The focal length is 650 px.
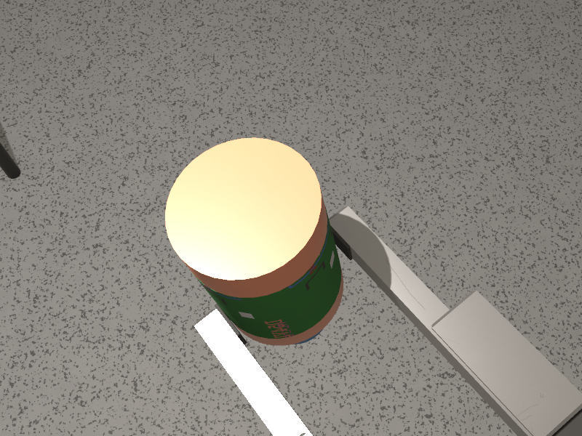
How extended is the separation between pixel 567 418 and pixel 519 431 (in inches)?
0.58

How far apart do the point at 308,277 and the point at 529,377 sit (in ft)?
0.245

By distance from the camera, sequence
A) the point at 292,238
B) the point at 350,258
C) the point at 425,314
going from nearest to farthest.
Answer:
the point at 292,238 → the point at 425,314 → the point at 350,258

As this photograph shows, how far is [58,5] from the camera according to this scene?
155.8 cm

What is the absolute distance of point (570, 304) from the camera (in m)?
1.253

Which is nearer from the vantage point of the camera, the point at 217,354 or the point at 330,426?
the point at 217,354

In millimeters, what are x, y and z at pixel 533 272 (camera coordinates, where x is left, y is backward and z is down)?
(-476, -1280, 106)

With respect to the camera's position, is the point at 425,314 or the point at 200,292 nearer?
the point at 425,314

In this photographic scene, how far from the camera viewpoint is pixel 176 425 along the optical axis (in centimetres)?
114.8

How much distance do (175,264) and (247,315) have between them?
1086 mm

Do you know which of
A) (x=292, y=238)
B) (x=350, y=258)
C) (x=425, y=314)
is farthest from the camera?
(x=350, y=258)

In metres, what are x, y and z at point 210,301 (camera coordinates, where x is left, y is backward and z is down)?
(0.153, -1.246, 0.160)

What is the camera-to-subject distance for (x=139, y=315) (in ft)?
4.043

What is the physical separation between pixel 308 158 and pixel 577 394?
1204 millimetres

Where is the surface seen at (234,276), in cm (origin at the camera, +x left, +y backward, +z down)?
(1.6, -18.5, 1.7)

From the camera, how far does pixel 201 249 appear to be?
0.626ft

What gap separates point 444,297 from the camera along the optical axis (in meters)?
1.256

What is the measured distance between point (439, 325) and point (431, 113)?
1.281 m

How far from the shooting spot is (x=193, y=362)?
1.196m

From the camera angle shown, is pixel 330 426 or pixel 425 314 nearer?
pixel 425 314

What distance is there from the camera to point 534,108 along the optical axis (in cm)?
144.8

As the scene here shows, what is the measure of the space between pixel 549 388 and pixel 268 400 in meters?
0.087

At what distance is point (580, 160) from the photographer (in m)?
1.391
